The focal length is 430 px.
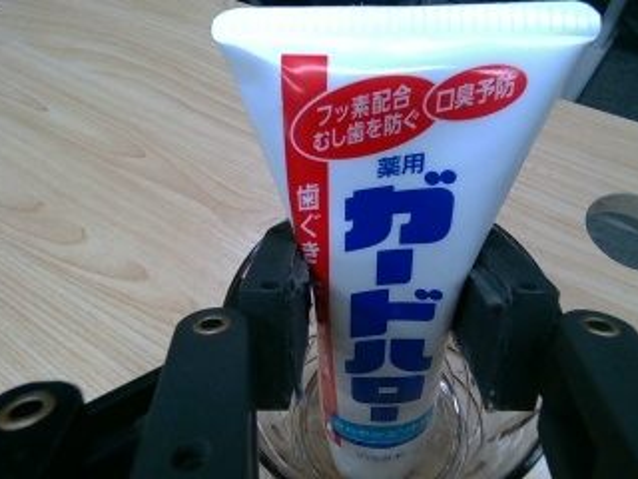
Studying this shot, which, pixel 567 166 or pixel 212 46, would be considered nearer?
pixel 567 166

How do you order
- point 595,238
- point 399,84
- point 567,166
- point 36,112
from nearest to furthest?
point 399,84
point 595,238
point 567,166
point 36,112

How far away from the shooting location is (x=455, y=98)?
0.059 meters

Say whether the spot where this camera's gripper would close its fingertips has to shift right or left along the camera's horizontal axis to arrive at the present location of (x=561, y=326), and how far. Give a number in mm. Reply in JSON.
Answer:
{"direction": "right", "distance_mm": 24}

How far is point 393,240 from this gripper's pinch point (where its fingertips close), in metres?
0.038

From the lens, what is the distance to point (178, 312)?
215 mm

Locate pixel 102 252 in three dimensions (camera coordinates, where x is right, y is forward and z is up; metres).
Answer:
(-0.116, 0.241, -0.007)

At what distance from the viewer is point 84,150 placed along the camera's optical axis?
0.287m

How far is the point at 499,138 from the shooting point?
0.208 feet

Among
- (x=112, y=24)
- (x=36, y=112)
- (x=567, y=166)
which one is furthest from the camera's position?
(x=112, y=24)

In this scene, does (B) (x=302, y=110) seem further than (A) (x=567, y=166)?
No

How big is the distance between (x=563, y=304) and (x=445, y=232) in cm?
15.7

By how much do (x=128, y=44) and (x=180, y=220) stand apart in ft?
0.633

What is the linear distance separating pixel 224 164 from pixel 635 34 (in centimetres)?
159.6

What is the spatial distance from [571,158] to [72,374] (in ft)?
0.934

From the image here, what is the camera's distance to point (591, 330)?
0.220 ft

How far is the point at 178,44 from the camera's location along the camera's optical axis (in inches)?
13.62

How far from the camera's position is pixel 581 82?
1169 mm

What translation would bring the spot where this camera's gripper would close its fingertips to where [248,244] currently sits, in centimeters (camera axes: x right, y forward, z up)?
(-5.3, 12.2, 0.4)

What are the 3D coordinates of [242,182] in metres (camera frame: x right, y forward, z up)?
(-0.045, 0.259, 0.034)

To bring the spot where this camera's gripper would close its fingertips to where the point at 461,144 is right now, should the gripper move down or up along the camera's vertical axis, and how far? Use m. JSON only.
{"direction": "up", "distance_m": 0.021}

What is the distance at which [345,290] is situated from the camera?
82mm

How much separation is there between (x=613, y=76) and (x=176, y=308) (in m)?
1.447

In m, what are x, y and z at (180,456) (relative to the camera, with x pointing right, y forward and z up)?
(-0.015, 0.049, -0.024)

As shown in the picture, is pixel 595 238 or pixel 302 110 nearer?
pixel 302 110

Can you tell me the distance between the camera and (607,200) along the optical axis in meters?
0.229
